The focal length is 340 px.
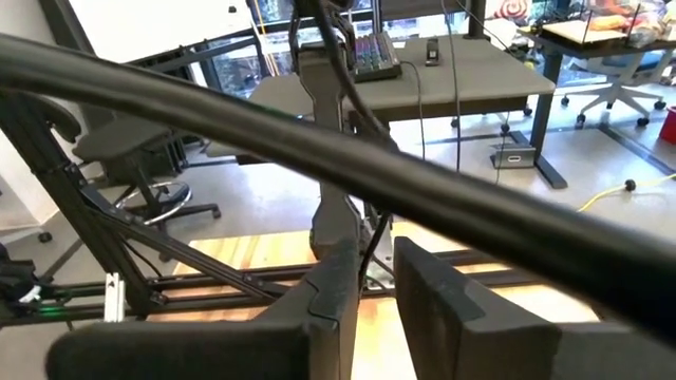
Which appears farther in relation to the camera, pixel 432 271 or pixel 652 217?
pixel 652 217

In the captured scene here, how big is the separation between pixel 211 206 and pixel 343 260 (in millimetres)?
2182

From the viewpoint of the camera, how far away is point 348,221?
0.491m

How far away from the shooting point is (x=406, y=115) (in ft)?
2.424

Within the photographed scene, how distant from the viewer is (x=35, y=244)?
212.7cm

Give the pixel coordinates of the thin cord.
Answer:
[370, 249]

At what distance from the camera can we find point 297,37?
1.501ft

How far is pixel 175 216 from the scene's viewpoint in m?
2.074

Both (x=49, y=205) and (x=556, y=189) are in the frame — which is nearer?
(x=556, y=189)

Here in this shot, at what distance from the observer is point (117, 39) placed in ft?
6.804

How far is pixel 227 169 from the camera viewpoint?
2.635 metres

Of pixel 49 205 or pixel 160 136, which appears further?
pixel 49 205

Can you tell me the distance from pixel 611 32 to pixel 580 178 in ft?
2.756

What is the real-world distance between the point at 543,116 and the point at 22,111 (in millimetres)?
2510

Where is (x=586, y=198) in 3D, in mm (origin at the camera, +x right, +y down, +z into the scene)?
(1377, 47, 1921)

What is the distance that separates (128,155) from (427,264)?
193.5 centimetres

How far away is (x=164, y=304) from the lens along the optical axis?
589 mm

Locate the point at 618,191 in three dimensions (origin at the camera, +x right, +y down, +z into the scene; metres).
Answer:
(1.570, 0.005, 1.934)
